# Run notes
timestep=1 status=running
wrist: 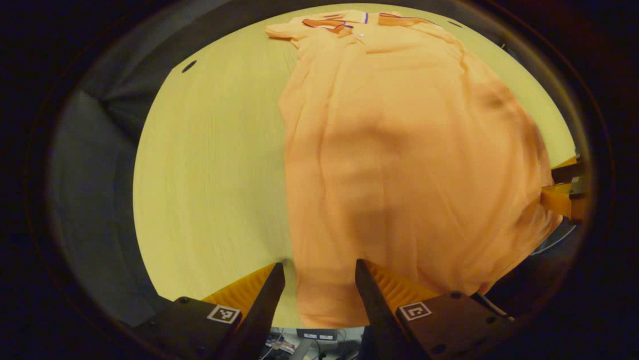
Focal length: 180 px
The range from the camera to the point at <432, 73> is 0.165 m.
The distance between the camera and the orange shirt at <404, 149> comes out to 0.159 m.
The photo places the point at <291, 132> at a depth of 0.183 m.
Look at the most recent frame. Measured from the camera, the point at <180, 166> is 0.215 m away.
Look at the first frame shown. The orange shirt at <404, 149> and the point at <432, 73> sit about 0.147 m from each other.
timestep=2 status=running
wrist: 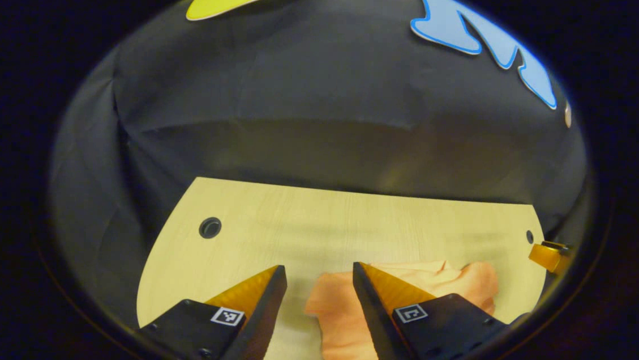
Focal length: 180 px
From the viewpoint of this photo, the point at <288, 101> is 0.213 m away.
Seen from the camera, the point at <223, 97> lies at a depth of 0.203 m.
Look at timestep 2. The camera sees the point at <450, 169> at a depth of 0.266 m.
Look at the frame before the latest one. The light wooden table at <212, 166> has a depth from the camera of 0.198 m.
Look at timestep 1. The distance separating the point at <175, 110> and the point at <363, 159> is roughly 0.397 m.
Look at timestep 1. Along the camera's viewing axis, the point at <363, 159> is 0.166 m out.
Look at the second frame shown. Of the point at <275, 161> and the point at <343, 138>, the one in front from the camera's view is the point at <343, 138>.
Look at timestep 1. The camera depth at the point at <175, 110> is 0.270 m.
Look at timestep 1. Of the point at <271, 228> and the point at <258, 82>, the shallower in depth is the point at <271, 228>.
